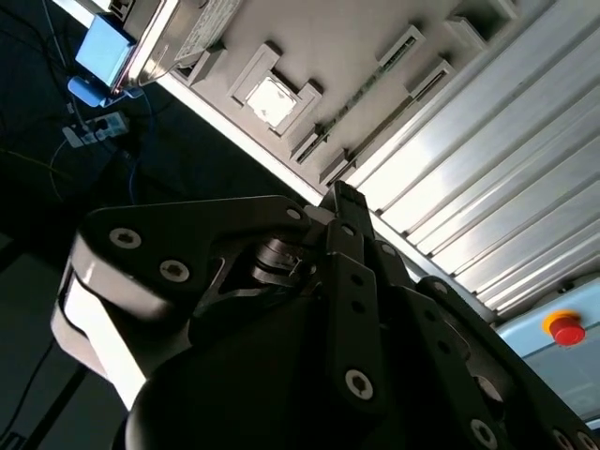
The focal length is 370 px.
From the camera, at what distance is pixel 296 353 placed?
0.249 feet

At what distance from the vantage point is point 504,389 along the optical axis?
3.78 inches

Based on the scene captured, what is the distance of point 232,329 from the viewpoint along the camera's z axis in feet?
0.246

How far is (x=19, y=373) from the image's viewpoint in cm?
77.8

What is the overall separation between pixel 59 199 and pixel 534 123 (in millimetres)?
1502

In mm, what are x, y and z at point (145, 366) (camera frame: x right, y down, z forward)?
(-29, 27, 69)

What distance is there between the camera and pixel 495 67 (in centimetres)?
30.5

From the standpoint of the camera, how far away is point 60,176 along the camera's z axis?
1.307m

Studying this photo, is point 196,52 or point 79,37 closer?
point 196,52

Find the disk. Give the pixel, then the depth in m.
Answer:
[202,28], 0.233 m

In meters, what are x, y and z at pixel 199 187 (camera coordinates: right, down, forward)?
(-0.348, -0.126, 1.298)

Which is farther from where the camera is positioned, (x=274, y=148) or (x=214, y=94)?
(x=274, y=148)

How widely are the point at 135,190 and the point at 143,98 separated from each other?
0.334 metres

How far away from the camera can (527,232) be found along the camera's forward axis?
0.383 meters

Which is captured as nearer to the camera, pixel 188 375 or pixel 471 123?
pixel 188 375

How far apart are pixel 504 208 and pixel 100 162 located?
1282 mm

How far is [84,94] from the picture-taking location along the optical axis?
183 mm

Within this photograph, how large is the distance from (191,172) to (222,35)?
3.326 ft
